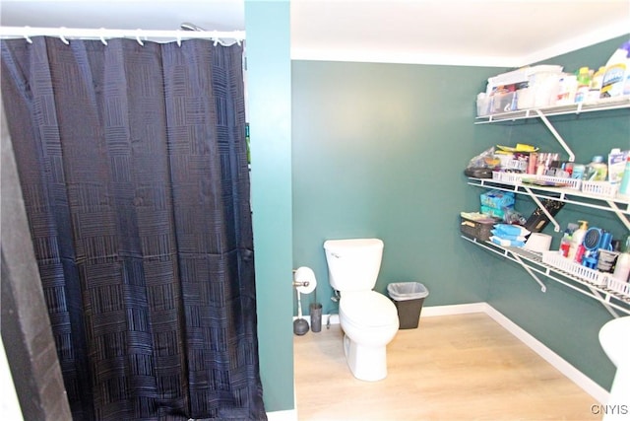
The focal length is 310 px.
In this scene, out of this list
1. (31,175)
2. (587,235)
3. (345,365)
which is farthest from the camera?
(345,365)

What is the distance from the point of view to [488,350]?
2312 millimetres

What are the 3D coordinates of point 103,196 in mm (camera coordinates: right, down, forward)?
(-975, -64, 1448)

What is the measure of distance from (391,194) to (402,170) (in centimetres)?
21

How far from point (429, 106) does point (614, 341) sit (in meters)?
1.97

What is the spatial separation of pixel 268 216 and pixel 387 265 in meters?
1.49

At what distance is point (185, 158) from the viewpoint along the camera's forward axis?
1445mm

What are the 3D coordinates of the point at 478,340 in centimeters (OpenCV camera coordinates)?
(127, 100, 242)

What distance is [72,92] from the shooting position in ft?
4.45

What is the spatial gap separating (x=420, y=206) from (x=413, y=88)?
0.93m

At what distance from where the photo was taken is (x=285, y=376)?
1.65 metres

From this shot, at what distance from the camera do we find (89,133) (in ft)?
4.58

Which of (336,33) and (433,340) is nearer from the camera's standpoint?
(336,33)

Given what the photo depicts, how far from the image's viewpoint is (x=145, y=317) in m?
1.56

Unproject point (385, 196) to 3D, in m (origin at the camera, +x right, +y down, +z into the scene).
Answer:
(0.57, -0.11, 2.52)

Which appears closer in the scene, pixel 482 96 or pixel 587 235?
pixel 587 235

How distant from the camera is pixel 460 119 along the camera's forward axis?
2498mm

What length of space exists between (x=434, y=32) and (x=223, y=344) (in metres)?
2.14

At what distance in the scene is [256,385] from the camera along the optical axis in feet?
5.52

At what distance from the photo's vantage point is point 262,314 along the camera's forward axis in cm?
156

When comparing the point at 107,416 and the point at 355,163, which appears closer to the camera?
the point at 107,416

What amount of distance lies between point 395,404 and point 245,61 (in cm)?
200

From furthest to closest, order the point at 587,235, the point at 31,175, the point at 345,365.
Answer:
the point at 345,365 > the point at 587,235 > the point at 31,175
